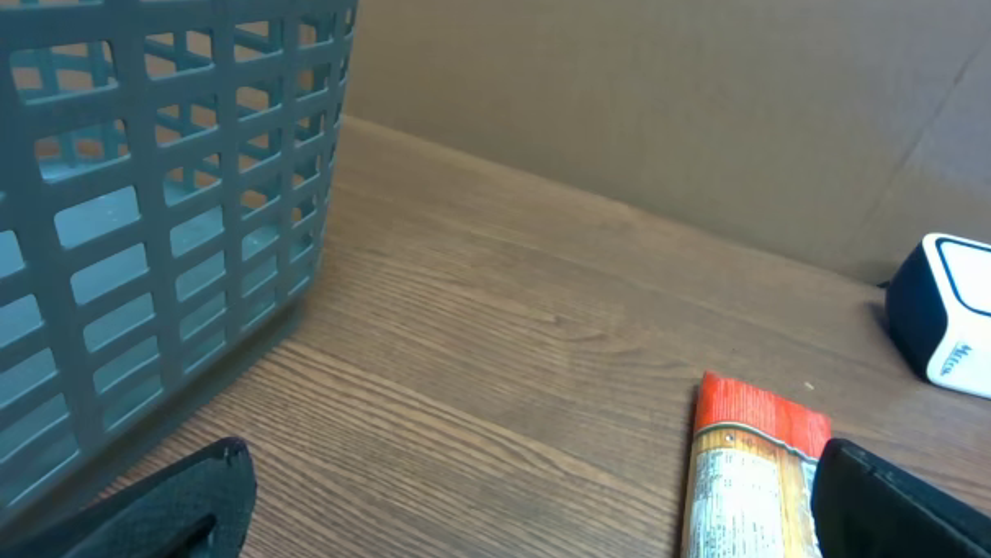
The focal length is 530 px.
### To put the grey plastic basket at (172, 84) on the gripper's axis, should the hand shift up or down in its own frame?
up

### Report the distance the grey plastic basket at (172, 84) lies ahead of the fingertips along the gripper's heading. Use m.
0.110 m

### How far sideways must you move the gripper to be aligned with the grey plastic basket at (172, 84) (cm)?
left by 11.3 cm

